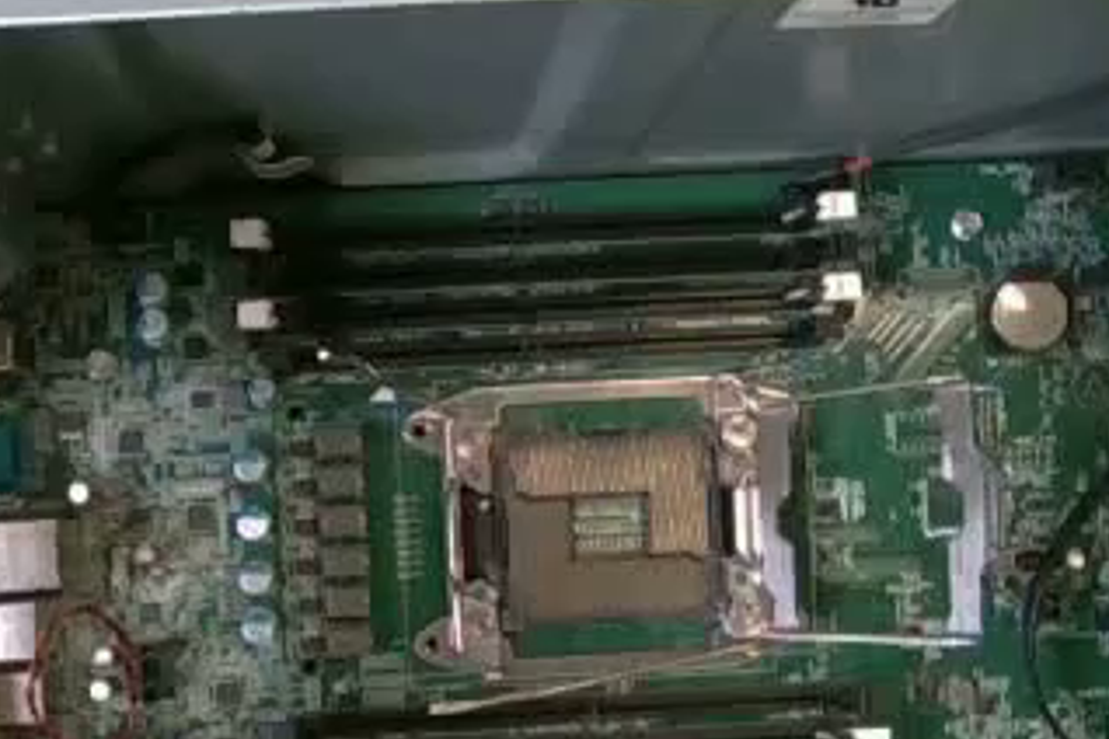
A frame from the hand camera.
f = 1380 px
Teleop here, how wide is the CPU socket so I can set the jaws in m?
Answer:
~0.084 m.
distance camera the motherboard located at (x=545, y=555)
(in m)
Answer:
~0.357 m.
